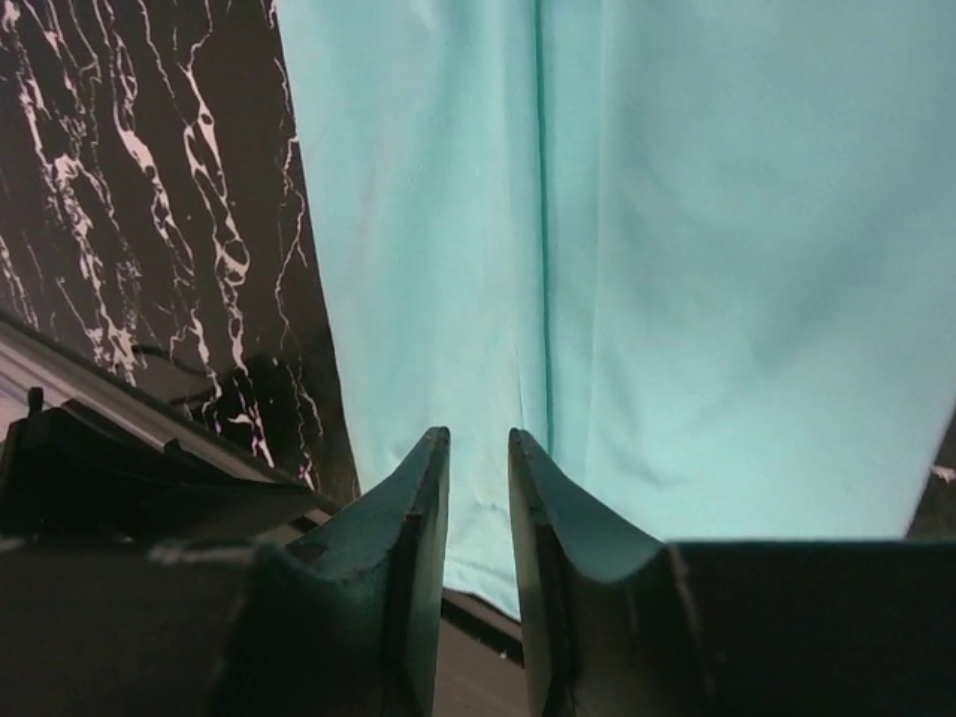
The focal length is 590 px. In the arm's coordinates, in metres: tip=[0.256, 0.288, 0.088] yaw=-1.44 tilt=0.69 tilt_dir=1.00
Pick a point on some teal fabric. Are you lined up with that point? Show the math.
Teal fabric: pixel (643, 232)
Spot straight below the gripper: (592, 341)
Error right in the picture ≈ 0.014 m
Error up in the picture ≈ 0.040 m
Picture right, in the arm's axes = (cos(yaw), sin(yaw)) = (cos(-1.44), sin(-1.44)) = (0.130, -0.991)
Picture up, in the arm's axes = (-sin(yaw), cos(yaw)) = (0.991, 0.130)
Move = error right · picture right + error up · picture up = 0.014 · (0.130, -0.991) + 0.040 · (0.991, 0.130) = (0.041, -0.009) m
New position = tip + move = (0.256, 0.288) + (0.041, -0.009) = (0.297, 0.279) m
Distance to move = √(0.041² + (-0.009)²) = 0.042 m
Lined up (within 0.02 m)? 0.042 ≥ 0.02, so no
